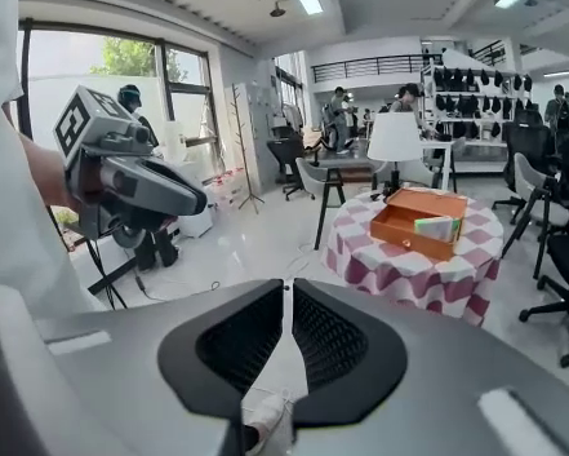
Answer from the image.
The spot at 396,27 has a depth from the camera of 75.1 in.
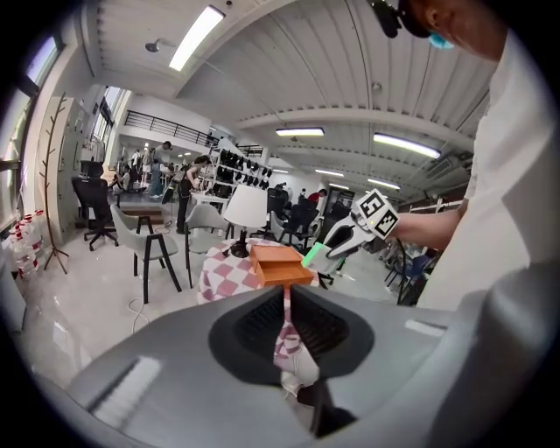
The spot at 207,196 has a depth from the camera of 83.2 in.
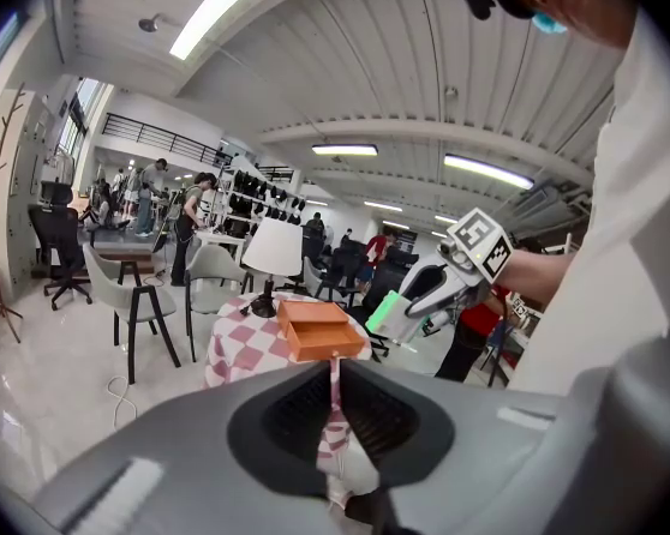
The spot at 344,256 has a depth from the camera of 94.2 in.
